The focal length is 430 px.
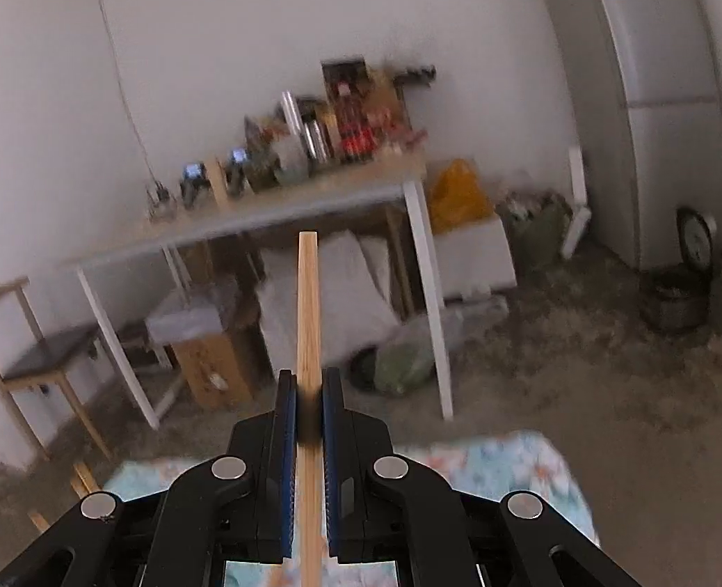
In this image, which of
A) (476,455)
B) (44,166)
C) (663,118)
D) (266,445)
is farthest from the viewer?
(44,166)

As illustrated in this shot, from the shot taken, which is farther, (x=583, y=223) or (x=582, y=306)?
(x=583, y=223)

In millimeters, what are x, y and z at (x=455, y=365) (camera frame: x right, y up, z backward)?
(315, -239, -1387)

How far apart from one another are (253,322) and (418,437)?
65.8cm

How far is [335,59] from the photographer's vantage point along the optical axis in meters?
1.861

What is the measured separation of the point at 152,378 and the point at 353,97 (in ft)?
4.722

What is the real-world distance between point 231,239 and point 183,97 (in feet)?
2.883

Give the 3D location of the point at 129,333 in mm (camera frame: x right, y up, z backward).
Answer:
(-1102, -198, -1829)

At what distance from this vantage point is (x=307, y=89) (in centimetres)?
193.6

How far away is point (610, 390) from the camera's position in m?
1.054

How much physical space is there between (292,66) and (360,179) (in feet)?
4.256

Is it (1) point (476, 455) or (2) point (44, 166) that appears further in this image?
(2) point (44, 166)

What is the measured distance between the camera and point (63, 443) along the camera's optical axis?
1337 mm

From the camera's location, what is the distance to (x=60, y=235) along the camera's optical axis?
1608 millimetres

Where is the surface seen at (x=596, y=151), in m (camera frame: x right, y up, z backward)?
(1.090, 0.628, -1.667)

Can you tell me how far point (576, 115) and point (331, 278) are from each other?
141.6 centimetres

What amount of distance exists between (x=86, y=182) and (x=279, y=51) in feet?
3.910

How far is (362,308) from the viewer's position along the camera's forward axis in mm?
1569

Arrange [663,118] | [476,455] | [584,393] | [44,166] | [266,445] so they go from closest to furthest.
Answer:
[266,445]
[476,455]
[584,393]
[663,118]
[44,166]

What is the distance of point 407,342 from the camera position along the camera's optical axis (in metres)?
1.305

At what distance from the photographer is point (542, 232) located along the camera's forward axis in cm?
178.0

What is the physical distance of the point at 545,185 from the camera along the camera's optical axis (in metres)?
1.924

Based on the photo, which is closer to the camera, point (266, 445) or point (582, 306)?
point (266, 445)
